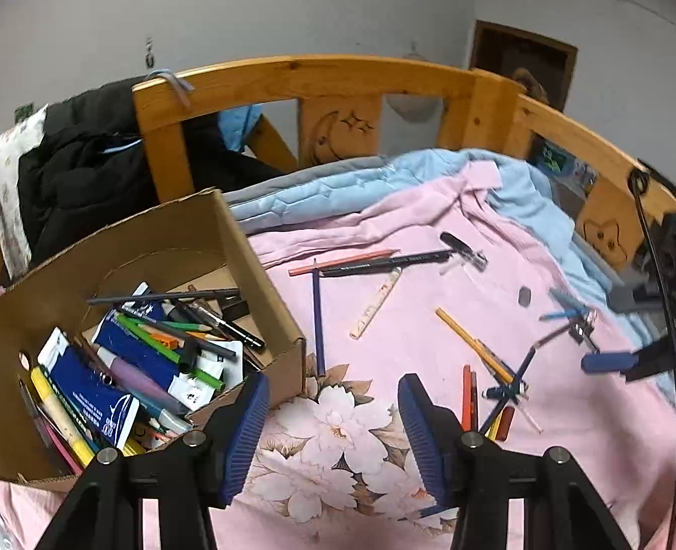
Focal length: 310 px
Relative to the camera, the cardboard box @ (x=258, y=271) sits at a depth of 8.3 inches.
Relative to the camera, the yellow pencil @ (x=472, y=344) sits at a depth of 12.2 inches.
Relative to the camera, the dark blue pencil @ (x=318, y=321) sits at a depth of 12.5 inches.
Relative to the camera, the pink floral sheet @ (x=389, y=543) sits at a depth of 6.6 inches.
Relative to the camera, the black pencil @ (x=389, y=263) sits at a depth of 14.8 inches.
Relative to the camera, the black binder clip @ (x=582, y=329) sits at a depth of 12.8 inches.
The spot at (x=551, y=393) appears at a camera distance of 10.5 inches.
